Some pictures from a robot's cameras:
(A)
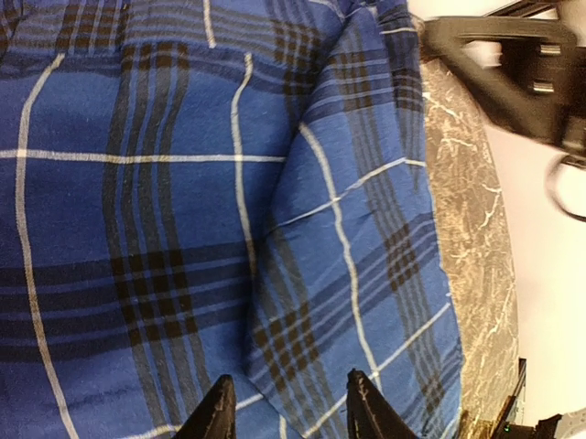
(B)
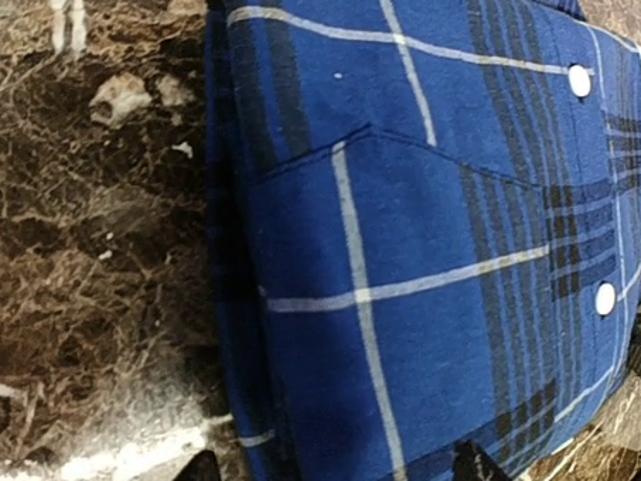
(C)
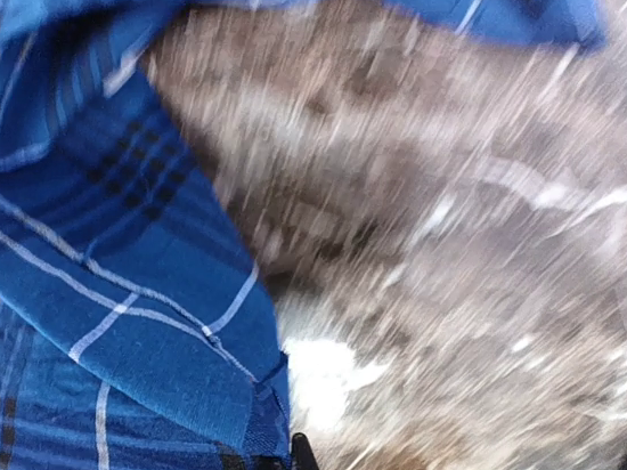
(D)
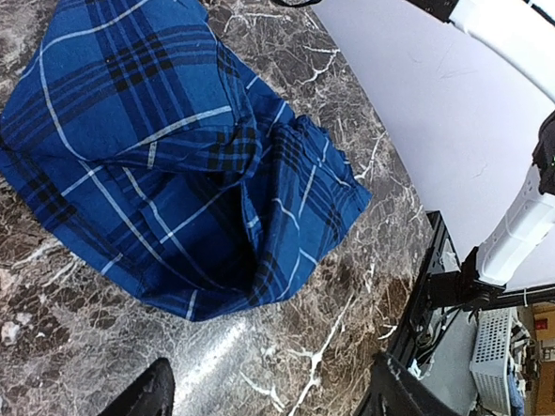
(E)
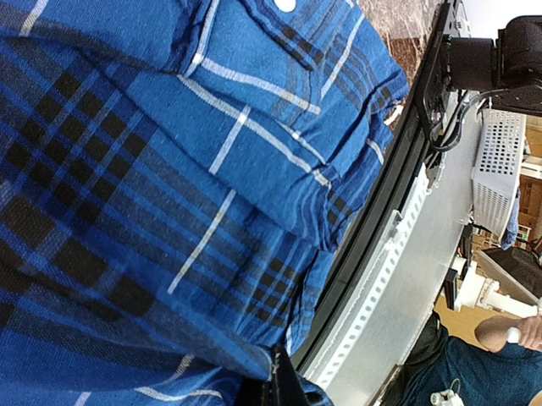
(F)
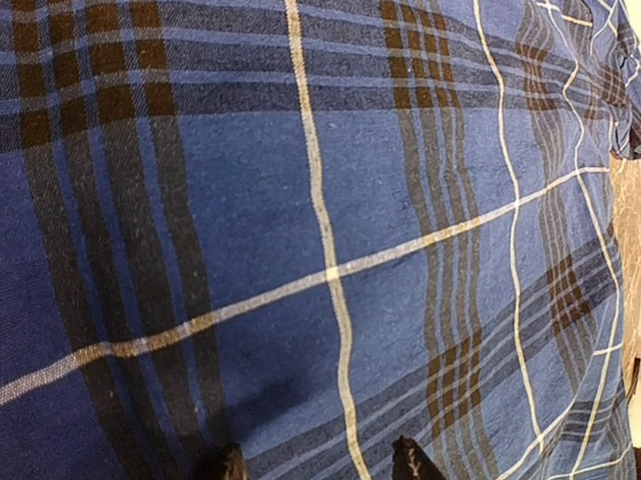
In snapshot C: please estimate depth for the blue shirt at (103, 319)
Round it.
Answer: 0.13 m
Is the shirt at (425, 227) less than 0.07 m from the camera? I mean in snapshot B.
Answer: No
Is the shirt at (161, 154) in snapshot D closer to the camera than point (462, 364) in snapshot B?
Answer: No
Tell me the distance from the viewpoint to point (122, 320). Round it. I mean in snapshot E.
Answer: 0.09 m
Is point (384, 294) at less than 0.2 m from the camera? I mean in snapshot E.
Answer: No
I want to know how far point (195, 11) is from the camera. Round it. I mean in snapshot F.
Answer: 0.08 m
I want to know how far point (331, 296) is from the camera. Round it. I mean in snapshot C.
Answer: 0.19 m
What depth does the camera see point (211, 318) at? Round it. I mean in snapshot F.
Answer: 0.09 m
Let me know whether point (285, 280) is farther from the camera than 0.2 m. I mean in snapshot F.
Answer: No
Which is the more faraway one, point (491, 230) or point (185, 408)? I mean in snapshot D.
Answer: Point (491, 230)
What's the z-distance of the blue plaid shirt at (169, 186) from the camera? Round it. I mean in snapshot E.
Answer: 0.10 m
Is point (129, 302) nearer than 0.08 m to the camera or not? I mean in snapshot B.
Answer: No
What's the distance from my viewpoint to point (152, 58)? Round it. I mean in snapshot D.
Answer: 0.17 m
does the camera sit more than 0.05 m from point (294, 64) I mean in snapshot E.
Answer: Yes
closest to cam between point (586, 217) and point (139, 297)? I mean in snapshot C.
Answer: Point (139, 297)
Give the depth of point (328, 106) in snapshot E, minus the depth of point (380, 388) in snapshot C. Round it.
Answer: -0.07 m
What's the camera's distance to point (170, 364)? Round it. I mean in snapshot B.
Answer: 0.13 m
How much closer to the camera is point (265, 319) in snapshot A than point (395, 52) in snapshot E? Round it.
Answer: 0.06 m
